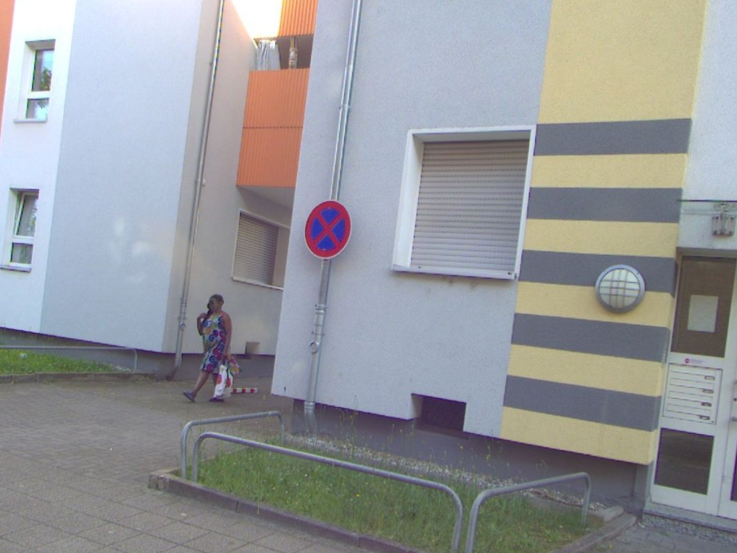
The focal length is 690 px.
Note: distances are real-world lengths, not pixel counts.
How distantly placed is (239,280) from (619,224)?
31.2ft

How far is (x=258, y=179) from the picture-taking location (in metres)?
13.1

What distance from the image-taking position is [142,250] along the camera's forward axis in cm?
1201

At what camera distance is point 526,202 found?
6.47 meters

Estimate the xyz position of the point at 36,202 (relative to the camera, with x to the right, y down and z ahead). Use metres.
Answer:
(-6.68, -1.43, 13.71)

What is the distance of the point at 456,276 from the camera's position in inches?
260

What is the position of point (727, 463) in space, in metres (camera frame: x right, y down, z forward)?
(3.03, 1.52, 5.87)

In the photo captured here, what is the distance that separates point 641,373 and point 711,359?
0.66m

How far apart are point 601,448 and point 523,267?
5.51ft

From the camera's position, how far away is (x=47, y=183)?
42.7ft

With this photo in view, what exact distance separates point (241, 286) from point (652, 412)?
9456 millimetres

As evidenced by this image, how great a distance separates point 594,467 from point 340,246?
3.14 meters

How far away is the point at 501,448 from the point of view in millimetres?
6426

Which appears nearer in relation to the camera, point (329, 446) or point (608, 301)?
point (608, 301)

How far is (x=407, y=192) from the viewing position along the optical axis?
23.2ft

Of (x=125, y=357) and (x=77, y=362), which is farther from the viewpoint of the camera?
(x=125, y=357)

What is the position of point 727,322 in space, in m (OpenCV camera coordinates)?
(3.02, 0.38, 5.96)

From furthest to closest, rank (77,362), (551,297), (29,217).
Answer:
(29,217) > (77,362) > (551,297)

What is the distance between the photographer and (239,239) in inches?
555

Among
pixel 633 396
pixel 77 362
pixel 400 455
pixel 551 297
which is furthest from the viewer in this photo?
pixel 77 362

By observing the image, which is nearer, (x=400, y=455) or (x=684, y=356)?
(x=684, y=356)

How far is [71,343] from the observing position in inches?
499

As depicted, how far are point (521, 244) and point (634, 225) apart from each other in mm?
951
